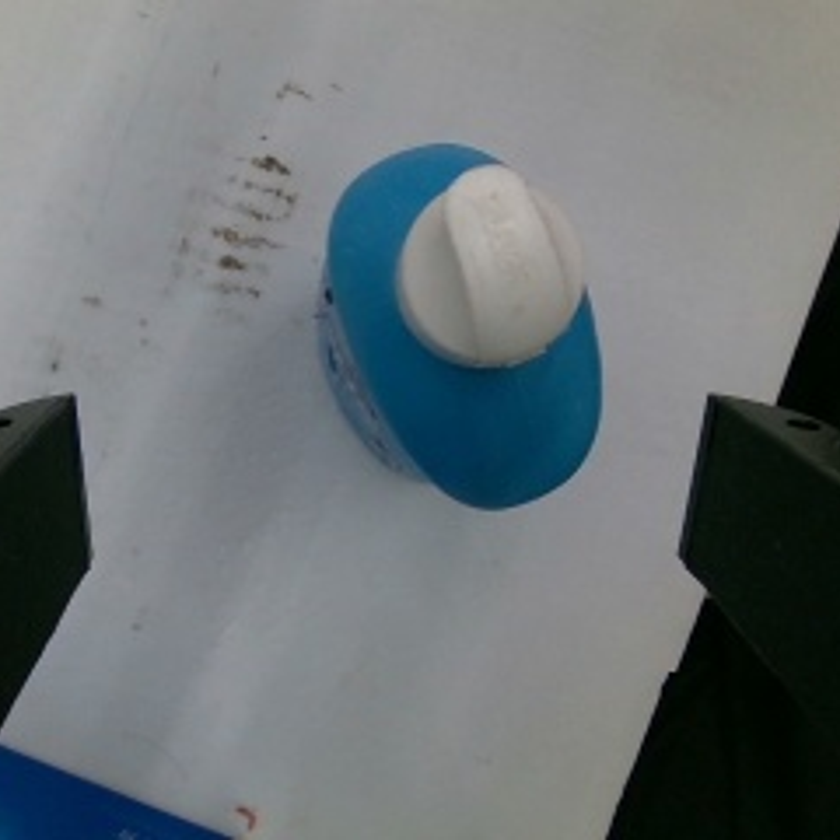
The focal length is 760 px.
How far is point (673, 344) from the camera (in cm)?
32.4
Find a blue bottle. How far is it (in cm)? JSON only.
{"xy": [460, 358], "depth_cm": 13.7}
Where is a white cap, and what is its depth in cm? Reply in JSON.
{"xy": [491, 253], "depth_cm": 12.5}
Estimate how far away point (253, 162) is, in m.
0.32
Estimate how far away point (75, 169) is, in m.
0.32
